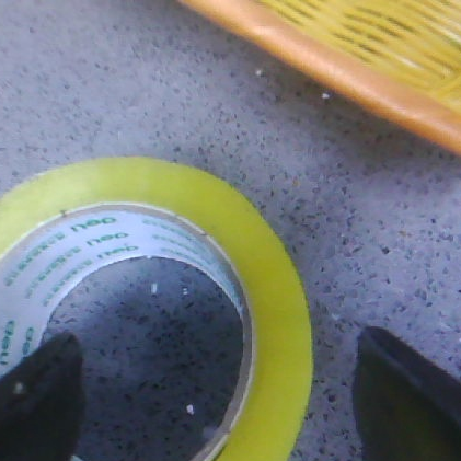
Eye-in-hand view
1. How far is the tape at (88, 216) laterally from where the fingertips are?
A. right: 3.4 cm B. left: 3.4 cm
B. left: 3.4 cm
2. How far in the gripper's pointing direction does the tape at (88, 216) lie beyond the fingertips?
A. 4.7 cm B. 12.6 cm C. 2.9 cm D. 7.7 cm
A. 4.7 cm
